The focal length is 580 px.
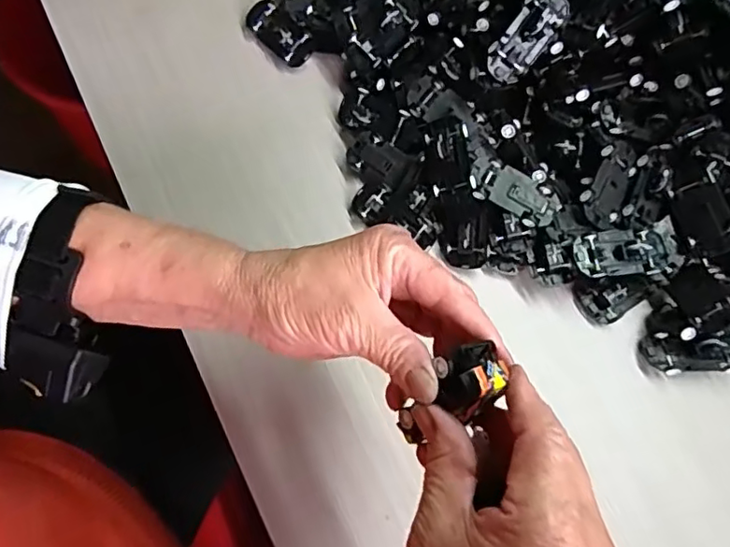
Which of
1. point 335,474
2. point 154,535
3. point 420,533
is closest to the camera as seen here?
point 420,533

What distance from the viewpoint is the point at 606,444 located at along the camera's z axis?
0.406m

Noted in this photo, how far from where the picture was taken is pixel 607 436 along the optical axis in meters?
0.407

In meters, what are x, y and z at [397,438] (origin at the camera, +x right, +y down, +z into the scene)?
(0.019, 0.102, 0.378)

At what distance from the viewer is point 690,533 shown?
0.390m

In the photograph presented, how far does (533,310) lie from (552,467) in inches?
8.62

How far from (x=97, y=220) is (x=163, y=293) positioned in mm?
53

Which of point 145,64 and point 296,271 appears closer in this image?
point 296,271

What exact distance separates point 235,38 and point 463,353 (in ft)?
1.115

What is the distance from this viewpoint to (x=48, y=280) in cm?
28.5

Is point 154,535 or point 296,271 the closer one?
point 296,271

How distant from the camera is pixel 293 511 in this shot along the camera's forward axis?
364 mm

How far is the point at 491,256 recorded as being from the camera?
42.0 centimetres

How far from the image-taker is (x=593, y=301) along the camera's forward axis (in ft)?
1.376

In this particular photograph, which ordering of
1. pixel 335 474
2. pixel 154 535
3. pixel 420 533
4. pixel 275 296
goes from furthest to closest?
pixel 154 535 > pixel 335 474 > pixel 275 296 > pixel 420 533

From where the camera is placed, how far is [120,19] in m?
0.467

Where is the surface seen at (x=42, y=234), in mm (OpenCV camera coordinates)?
(-165, -21, 289)

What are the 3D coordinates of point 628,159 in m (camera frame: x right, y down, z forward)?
(0.185, -0.082, 0.418)

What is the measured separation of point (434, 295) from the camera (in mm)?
276

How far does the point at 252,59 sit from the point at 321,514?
34.0 cm

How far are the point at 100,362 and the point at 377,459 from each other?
17.6cm

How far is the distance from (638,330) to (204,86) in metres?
0.375
